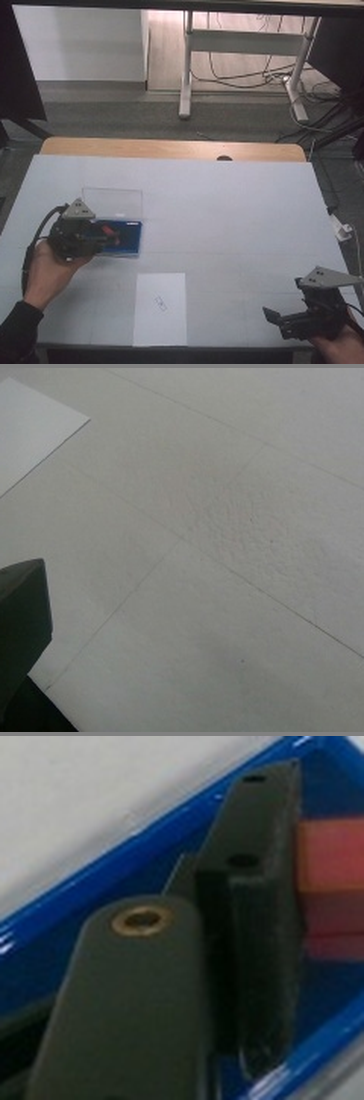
> How much further from the lens than point (97,971) is point (57,908), in cm? A rough figure will do. Don't use digits.
Twelve centimetres
> how far point (97,971) from point (225,889)
[cm] A rough figure will do. Don't use digits.
Two centimetres
> How far from the camera would you say point (82,983) is, in cm? A rough figure will do. Don't use digits.
Seven centimetres
